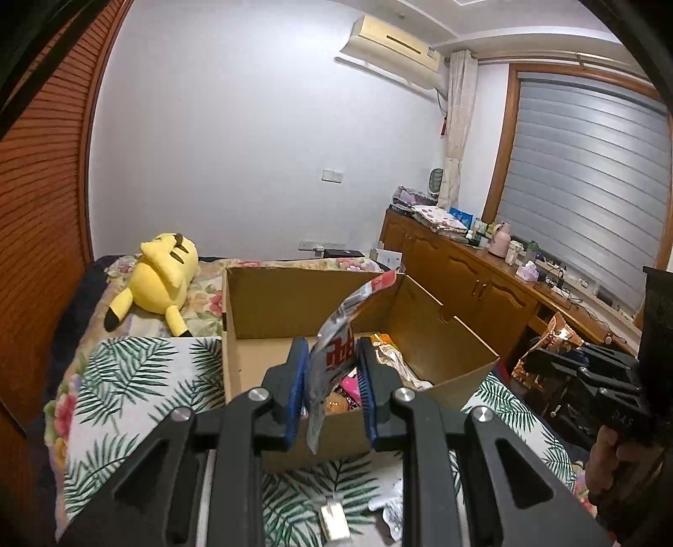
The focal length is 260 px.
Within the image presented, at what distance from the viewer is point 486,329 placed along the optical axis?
1370mm

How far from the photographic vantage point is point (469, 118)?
5.502ft

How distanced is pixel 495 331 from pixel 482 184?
1205 mm

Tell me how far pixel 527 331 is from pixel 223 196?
2208 millimetres

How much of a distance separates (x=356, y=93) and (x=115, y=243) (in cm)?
228.7

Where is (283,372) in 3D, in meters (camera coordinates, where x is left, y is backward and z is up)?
(0.019, -0.093, -0.036)

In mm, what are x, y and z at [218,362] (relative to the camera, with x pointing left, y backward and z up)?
(168, -335, -121)

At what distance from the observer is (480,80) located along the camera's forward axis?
151.4 centimetres

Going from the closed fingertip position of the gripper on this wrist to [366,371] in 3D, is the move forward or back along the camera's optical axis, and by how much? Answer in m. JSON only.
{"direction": "back", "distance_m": 0.035}

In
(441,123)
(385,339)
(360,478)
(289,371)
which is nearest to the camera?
(289,371)

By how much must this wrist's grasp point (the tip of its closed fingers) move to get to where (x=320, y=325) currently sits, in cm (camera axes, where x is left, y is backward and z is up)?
(2.4, -30.3, -4.4)

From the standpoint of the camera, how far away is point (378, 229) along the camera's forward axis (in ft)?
7.874

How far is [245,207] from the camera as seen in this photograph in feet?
6.049

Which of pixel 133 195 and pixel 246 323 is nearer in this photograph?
pixel 246 323

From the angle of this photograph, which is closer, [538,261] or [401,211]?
[538,261]

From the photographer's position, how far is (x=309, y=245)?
2.219 meters

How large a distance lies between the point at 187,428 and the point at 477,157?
7.757 feet

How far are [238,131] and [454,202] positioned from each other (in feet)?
5.971

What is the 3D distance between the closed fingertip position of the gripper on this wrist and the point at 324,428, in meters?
0.093

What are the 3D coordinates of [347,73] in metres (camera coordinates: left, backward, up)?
(-0.102, -1.573, 1.643)

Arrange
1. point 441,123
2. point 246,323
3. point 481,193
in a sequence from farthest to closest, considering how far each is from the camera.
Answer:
point 441,123, point 481,193, point 246,323

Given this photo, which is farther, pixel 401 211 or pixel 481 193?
pixel 401 211

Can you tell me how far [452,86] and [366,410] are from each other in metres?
2.549

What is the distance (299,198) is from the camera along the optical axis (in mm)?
1982

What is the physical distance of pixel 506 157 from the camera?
1.536 meters

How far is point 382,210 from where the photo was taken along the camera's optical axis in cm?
231.1

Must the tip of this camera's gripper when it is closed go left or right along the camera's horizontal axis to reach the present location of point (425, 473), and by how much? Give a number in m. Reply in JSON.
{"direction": "right", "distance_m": 0.023}
